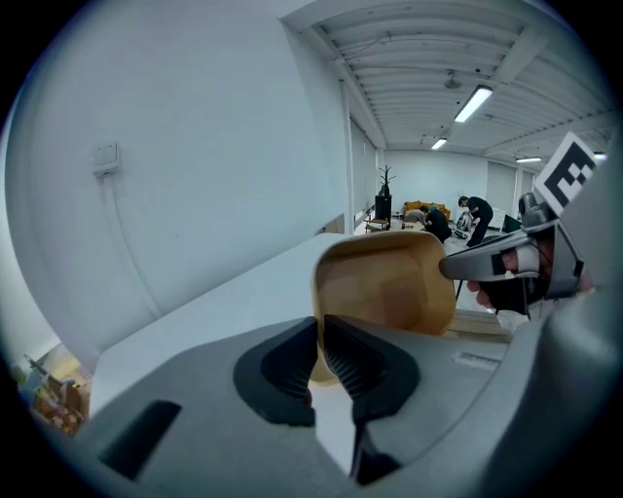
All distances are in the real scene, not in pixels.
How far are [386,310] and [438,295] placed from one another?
0.07m

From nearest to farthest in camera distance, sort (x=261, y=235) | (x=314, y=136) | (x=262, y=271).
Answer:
(x=262, y=271), (x=261, y=235), (x=314, y=136)

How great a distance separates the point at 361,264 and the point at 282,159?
803 mm

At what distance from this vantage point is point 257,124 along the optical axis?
21.17 inches

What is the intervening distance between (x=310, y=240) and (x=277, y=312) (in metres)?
0.49

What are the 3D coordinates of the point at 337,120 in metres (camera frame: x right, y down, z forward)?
(0.225, -1.332, 1.241)

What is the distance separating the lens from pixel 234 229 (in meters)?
0.56

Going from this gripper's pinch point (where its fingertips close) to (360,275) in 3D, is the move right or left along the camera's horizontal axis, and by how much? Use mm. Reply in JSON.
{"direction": "right", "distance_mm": 38}

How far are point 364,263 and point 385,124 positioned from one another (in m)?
4.29

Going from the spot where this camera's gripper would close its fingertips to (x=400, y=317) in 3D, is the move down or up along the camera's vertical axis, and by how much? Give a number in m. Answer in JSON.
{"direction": "down", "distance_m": 0.030}

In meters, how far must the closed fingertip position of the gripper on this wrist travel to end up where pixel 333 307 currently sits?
0.03

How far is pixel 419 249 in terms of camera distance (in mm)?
152

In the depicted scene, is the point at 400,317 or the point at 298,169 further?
the point at 298,169

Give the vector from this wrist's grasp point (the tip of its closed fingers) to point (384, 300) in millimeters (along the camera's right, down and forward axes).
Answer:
(67, 6, 36)

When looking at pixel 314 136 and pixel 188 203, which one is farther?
pixel 314 136

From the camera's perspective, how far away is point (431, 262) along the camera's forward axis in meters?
0.15

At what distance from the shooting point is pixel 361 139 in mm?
2642

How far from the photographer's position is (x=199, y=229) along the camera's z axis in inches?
17.11

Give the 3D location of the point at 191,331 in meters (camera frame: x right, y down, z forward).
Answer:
(-0.319, 0.218, 0.274)

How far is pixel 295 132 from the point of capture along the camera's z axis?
768 mm

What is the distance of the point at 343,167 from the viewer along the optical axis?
150.3 cm

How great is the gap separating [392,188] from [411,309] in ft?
18.28

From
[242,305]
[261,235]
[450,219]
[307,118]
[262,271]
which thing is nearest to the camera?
[242,305]

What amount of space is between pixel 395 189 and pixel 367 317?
559.0 cm

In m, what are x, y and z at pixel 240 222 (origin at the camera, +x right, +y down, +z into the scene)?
(-0.322, -0.104, 0.581)

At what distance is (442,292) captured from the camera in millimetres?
140

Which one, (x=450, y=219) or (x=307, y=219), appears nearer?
(x=307, y=219)
